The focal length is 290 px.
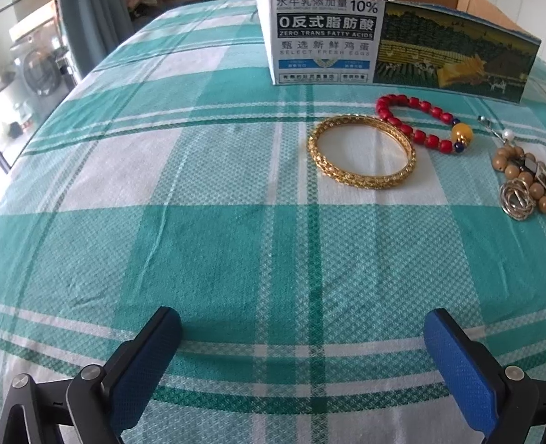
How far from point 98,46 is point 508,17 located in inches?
68.68

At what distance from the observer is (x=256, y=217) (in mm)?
144

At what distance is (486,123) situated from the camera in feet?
0.626

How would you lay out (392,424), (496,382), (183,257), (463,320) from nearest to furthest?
(496,382), (392,424), (463,320), (183,257)

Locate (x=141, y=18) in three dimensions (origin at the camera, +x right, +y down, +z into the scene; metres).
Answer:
(-0.965, -1.421, 1.530)

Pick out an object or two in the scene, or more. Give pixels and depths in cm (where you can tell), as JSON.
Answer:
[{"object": "bedspread", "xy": [209, 222], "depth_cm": 14.4}, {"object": "open cardboard box", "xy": [398, 42], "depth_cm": 18.7}, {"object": "gold bangle", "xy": [361, 151]}, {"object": "wooden bead bracelet", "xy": [535, 189]}, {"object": "red bead bracelet", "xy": [422, 123]}]

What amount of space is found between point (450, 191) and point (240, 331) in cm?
13.8

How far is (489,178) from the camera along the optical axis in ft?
0.499

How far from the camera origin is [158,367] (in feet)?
0.289

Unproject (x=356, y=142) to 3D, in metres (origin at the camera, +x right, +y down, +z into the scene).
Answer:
(0.052, -0.051, 0.175)

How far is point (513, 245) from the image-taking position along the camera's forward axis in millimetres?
121

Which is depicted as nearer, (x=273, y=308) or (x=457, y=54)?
(x=273, y=308)

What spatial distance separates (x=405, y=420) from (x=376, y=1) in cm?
25.2

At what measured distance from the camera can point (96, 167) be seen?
0.596ft

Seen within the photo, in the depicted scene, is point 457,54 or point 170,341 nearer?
point 170,341

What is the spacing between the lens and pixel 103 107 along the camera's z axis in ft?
0.784

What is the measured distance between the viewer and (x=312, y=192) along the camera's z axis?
15.2cm

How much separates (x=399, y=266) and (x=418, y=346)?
1.50 inches
